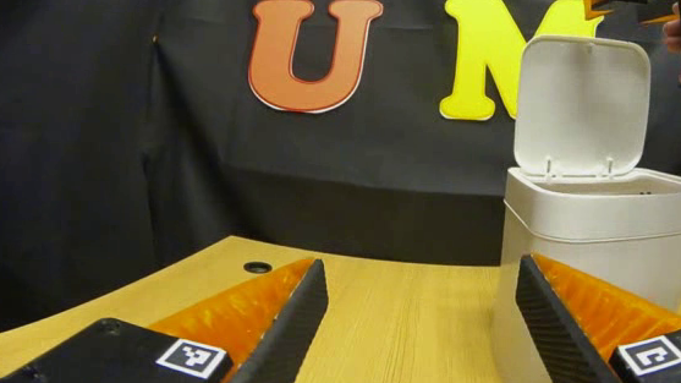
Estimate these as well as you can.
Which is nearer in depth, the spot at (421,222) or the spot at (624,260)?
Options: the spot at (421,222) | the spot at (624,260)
the spot at (624,260)

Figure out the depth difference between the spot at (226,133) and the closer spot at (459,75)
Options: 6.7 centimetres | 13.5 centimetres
13.5 centimetres

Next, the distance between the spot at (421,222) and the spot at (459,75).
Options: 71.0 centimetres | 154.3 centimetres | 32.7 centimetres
32.7 centimetres

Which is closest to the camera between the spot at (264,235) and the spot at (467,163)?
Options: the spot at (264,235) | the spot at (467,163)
the spot at (467,163)

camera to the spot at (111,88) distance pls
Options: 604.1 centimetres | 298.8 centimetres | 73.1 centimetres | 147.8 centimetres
73.1 centimetres

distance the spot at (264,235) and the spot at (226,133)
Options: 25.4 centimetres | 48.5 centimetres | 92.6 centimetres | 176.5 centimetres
25.4 centimetres

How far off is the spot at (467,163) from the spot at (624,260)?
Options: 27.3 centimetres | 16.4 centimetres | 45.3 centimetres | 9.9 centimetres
45.3 centimetres

